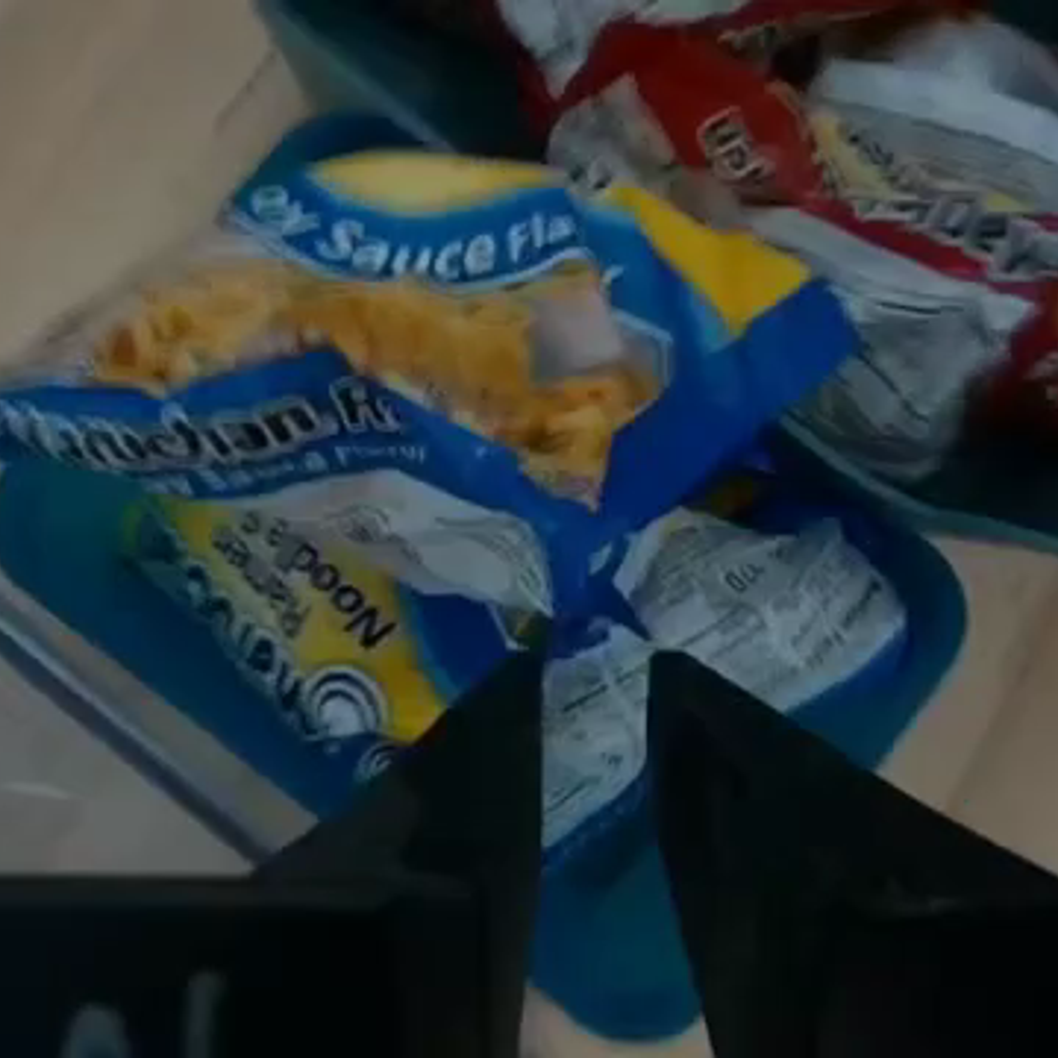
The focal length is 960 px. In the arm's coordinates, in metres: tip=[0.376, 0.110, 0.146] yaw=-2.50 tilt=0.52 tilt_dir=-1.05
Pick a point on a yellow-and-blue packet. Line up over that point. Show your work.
Yellow-and-blue packet: pixel (433, 354)
Where the gripper would land: (527, 698)
Error right in the image ≈ -0.022 m
Error up in the image ≈ 0.050 m
Image right, in the arm's axes = (cos(yaw), sin(yaw)) = (cos(-2.50), sin(-2.50)) = (-0.801, -0.598)
Image up, in the arm's axes = (-sin(yaw), cos(yaw)) = (0.598, -0.801)
Move = error right × image right + error up × image up = -0.022 × (-0.801, -0.598) + 0.050 × (0.598, -0.801) = (0.048, -0.027) m
Goal = tip + move = (0.376, 0.110) + (0.048, -0.027) = (0.424, 0.083) m
Distance to move = √(0.048² + (-0.027)²) = 0.055 m
Already lined up (within 0.02 m)? 0.055 ≥ 0.02, so no
